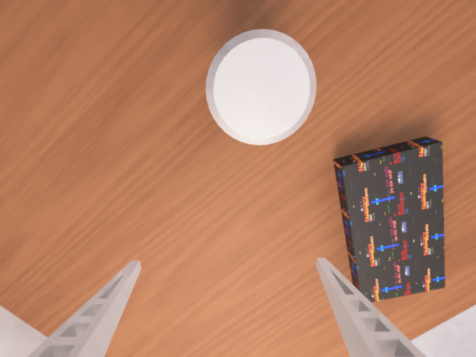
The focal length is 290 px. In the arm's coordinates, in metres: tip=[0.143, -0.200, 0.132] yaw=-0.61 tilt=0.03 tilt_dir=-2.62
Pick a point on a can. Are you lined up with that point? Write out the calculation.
Can: at (261, 87)
Spot straight below the gripper: (234, 155)
Offset right in the picture ≈ 0.016 m
Offset up in the picture ≈ 0.070 m
Picture right, in the arm's axes = (cos(yaw), sin(yaw)) = (cos(-0.61), sin(-0.61)) = (0.820, -0.573)
Picture up, in the arm's axes = (-sin(yaw), cos(yaw)) = (0.573, 0.820)
Move = offset right * picture right + offset up * picture up = 0.016 * (0.820, -0.573) + 0.070 * (0.573, 0.820) = (0.053, 0.048) m
Goal = tip + move = (0.143, -0.200) + (0.053, 0.048) = (0.196, -0.152) m
Distance to move = sqrt(0.053^2 + 0.048^2) = 0.072 m
Lined up (within 0.02 m)? 0.072 >= 0.02, so no
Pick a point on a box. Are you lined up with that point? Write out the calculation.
Box: at (394, 218)
Spot straight below the gripper: (234, 155)
Offset right in the picture ≈ 0.156 m
Offset up in the picture ≈ -0.057 m
Picture right, in the arm's axes = (cos(yaw), sin(yaw)) = (cos(-0.61), sin(-0.61)) = (0.820, -0.573)
Picture up, in the arm's axes = (-sin(yaw), cos(yaw)) = (0.573, 0.820)
Move = offset right * picture right + offset up * picture up = 0.156 * (0.820, -0.573) + (-0.057) * (0.573, 0.820) = (0.095, -0.136) m
Goal = tip + move = (0.143, -0.200) + (0.095, -0.136) = (0.238, -0.336) m
Distance to move = sqrt(0.095^2 + (-0.136)^2) = 0.166 m
Lined up (within 0.02 m)? 0.166 >= 0.02, so no
